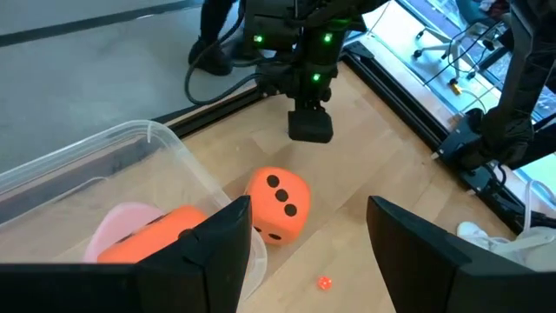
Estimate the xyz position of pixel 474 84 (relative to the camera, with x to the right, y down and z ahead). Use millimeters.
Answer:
(1871, -720, 2680)

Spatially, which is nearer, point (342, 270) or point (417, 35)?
point (342, 270)

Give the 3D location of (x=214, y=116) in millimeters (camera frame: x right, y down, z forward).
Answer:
(-108, -71, 461)

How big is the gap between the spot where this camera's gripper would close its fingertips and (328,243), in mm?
352

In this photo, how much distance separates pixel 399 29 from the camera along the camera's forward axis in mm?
2699

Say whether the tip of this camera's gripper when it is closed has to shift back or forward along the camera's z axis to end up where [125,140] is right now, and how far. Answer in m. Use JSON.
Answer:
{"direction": "forward", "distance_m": 0.150}

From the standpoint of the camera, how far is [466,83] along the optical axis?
2.644 m

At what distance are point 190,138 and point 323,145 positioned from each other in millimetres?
238

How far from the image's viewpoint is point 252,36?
0.335m

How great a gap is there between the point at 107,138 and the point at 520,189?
809mm

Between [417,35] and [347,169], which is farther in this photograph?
[417,35]

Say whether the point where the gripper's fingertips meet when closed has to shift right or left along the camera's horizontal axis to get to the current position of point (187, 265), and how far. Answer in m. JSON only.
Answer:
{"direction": "left", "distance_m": 0.029}

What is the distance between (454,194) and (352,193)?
0.263 meters

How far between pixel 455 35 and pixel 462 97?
1.958ft

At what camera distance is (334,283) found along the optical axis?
1.341 feet

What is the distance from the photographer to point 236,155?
0.452m

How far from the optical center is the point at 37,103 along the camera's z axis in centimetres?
119.4

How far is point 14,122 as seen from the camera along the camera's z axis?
1127 millimetres

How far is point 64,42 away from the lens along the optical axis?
1384 millimetres

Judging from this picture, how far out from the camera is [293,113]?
0.399 metres

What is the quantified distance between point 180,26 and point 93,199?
1.686m

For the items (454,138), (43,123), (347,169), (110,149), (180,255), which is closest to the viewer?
(180,255)

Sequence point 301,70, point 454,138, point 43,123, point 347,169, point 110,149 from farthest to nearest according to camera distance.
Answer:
point 43,123 → point 454,138 → point 347,169 → point 301,70 → point 110,149

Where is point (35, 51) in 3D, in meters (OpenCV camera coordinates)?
(-1.145, -0.504, 1.301)

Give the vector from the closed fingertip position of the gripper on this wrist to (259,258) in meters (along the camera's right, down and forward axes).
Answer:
(-0.028, 0.066, 0.131)

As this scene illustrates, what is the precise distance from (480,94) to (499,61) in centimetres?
42.7

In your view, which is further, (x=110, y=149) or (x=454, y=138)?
(x=454, y=138)
